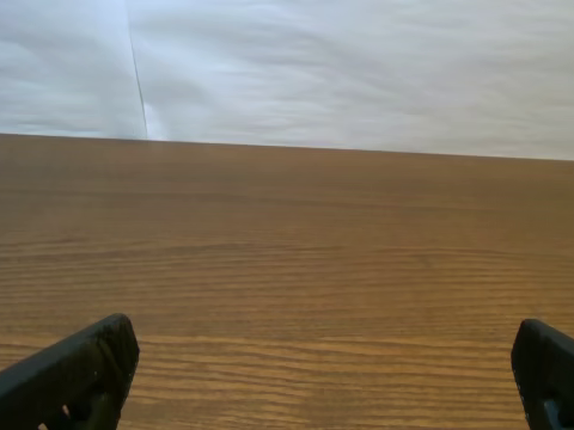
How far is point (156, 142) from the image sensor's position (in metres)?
0.630

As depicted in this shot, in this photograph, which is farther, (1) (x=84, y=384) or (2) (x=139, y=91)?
(2) (x=139, y=91)

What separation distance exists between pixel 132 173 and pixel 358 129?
0.335 meters

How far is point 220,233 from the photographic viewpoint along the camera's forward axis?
431 millimetres

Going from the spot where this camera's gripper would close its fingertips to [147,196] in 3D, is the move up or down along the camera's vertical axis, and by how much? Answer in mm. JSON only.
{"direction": "up", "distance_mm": 54}

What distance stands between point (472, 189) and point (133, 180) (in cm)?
45.8

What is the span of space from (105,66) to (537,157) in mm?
688

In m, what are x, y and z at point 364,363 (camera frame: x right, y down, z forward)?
(0.058, 0.112, 0.289)

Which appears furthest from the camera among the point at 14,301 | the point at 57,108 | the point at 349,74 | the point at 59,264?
the point at 57,108

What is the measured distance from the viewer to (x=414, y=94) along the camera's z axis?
576 mm

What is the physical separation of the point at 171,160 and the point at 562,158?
633 mm

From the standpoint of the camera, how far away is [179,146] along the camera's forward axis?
62.4 cm

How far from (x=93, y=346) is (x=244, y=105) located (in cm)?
55.0

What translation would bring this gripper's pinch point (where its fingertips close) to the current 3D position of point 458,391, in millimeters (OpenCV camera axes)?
(114, 95, 170)

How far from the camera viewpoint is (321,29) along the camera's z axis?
1.751ft

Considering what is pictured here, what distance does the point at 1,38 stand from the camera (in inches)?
22.39

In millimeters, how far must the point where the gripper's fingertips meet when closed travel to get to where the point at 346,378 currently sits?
203

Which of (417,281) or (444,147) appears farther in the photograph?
(444,147)

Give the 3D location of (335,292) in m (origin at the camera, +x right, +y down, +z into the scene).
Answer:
(0.045, 0.071, 0.357)

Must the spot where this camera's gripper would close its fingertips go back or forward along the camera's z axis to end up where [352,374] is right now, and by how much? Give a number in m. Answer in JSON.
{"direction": "forward", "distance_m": 0.184}

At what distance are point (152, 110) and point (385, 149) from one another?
36.7cm

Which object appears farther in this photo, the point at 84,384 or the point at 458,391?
the point at 458,391

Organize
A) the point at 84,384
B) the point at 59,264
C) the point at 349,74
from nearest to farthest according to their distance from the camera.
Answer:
the point at 84,384 → the point at 59,264 → the point at 349,74

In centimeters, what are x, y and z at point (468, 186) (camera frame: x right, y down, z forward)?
(25.8, -4.0, 53.5)

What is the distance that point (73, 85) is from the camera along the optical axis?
59.8 cm

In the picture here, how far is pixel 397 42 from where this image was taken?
21.13 inches

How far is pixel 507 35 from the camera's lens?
0.521 meters
